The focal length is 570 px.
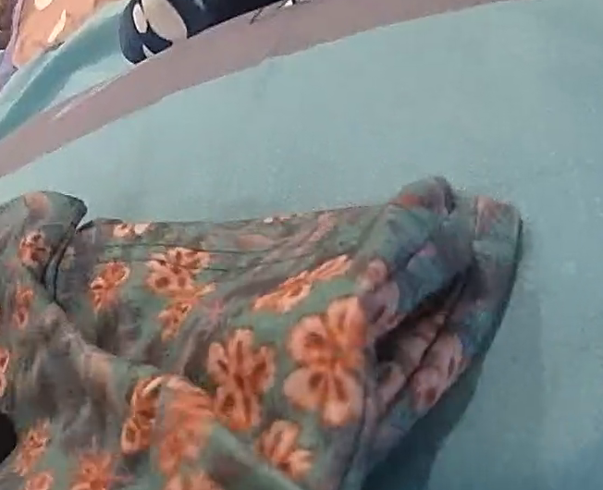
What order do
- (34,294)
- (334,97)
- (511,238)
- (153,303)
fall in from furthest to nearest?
(334,97), (34,294), (153,303), (511,238)

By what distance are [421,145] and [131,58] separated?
0.491m

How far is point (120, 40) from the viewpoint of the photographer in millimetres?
572

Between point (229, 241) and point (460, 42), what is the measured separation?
11.3cm

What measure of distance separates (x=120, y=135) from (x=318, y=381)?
217mm

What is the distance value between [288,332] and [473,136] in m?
0.086

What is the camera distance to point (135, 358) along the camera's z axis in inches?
5.24

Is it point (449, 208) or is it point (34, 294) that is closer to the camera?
point (449, 208)

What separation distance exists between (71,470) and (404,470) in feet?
0.260

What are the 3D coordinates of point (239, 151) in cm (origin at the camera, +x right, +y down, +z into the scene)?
(-2.2, -3.4, 20.5)

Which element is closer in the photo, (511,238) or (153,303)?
(511,238)

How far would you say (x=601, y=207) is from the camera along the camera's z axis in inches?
4.80

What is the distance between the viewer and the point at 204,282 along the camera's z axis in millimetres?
141

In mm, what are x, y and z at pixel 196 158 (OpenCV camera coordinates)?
(-39, -34, 216)

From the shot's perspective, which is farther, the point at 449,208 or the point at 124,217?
the point at 124,217

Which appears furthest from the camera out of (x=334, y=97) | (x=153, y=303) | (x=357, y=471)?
(x=334, y=97)

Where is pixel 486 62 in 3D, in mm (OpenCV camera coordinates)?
(63, -62, 176)

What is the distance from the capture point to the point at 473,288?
11.6cm

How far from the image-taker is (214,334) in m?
0.118

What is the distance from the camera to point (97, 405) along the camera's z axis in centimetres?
13.0

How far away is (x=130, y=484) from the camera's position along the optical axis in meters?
0.104

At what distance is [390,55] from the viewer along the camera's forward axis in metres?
0.203

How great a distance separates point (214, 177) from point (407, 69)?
7.9cm
